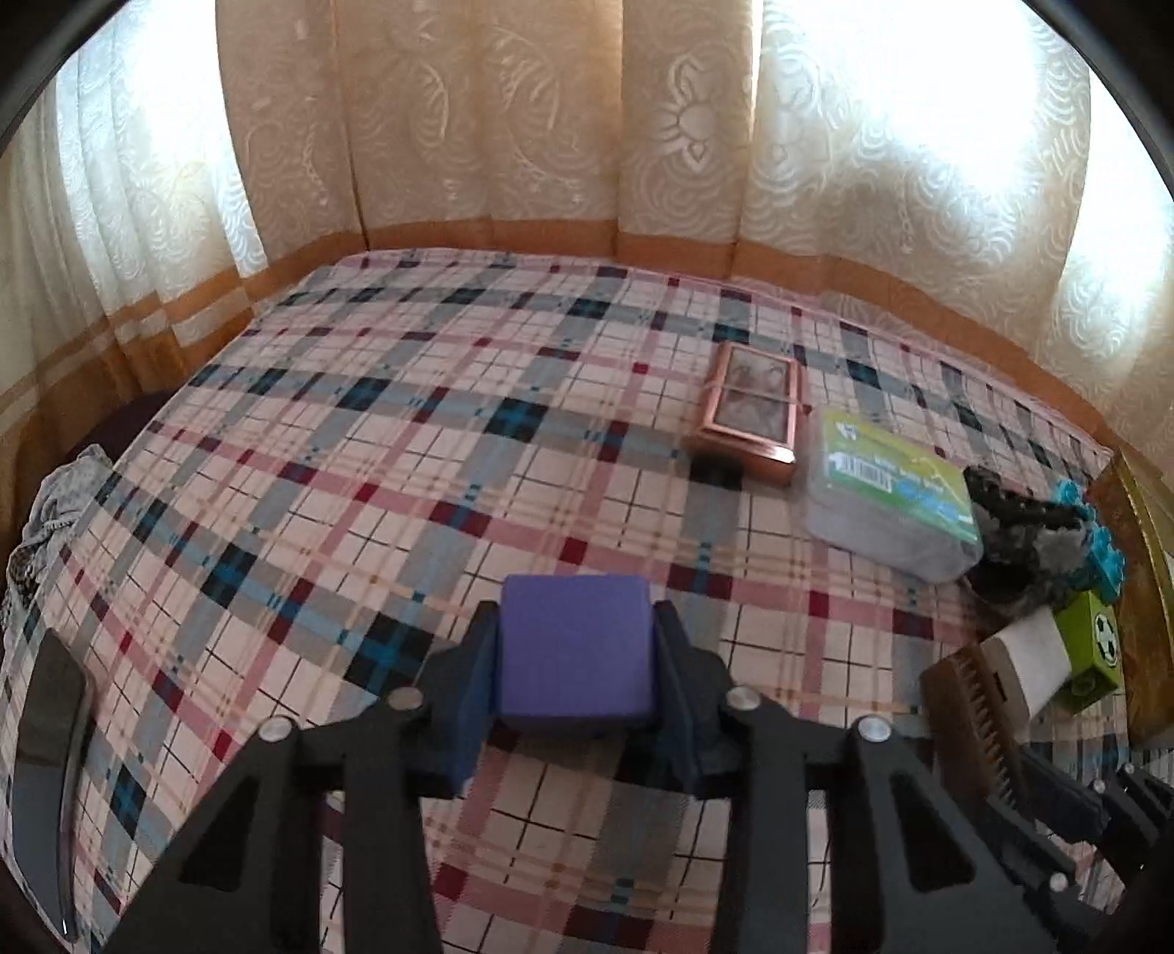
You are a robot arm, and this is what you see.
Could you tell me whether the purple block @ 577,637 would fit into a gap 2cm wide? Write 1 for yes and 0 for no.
0
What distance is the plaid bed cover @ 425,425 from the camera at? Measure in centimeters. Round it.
18cm
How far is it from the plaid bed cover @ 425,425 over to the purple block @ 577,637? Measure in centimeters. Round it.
12cm
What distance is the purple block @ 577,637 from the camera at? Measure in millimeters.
106mm
